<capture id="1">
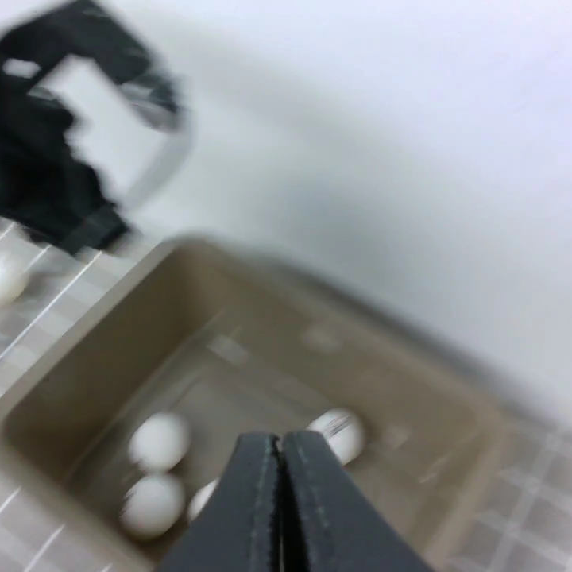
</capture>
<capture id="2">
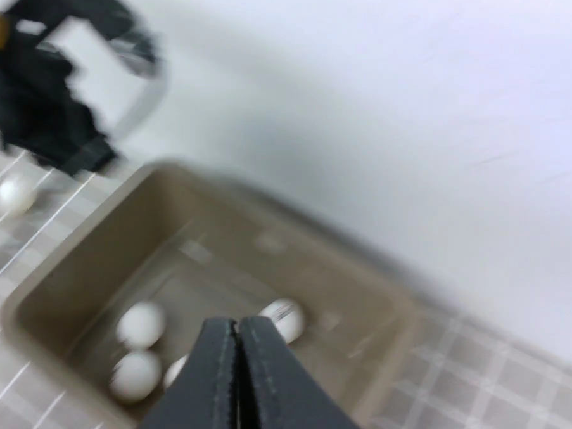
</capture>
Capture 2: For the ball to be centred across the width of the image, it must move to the right.
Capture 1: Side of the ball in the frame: left.
